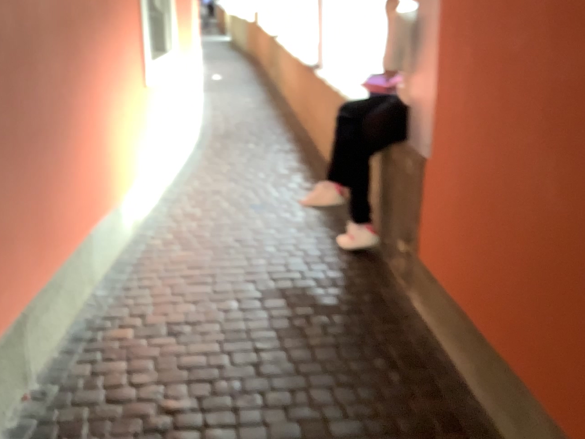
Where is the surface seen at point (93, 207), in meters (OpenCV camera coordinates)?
(-0.88, -0.05, 3.20)

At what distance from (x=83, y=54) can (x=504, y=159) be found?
69.2 inches

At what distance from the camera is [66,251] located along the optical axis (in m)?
2.85

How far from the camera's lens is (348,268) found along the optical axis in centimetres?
363

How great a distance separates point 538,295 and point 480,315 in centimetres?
47

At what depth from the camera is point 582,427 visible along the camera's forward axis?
188cm

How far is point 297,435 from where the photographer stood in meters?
2.31

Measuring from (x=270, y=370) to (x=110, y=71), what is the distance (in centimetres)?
164

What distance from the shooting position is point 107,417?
7.85 feet

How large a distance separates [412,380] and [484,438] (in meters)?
0.37

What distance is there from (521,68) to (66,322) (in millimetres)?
1868

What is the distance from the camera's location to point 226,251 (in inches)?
152

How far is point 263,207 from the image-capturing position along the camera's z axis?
4.64 metres

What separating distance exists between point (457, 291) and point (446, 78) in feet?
2.70

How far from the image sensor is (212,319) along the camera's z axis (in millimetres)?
3086

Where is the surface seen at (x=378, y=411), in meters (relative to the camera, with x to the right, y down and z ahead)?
(0.28, 0.62, 2.44)

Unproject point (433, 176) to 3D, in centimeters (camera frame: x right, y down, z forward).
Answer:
(58, -18, 304)

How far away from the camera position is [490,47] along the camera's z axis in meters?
2.35
